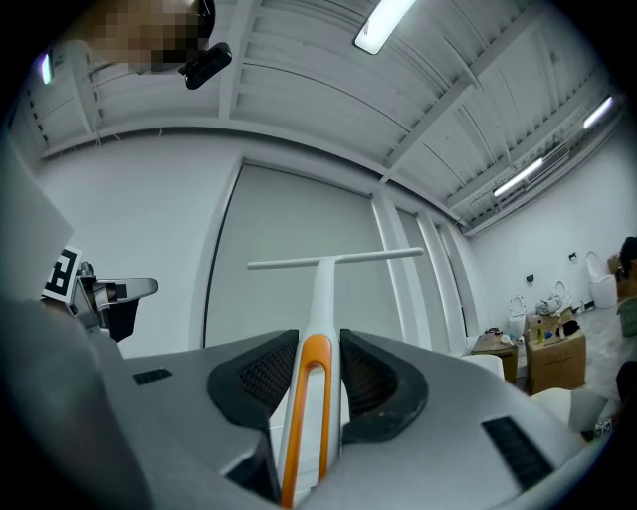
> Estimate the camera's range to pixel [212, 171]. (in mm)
894
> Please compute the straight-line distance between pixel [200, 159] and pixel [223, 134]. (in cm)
43.6
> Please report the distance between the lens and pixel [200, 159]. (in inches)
35.2
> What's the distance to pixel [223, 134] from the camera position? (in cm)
107.3
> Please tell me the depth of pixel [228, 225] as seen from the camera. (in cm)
94.5
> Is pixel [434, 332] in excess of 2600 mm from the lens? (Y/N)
N
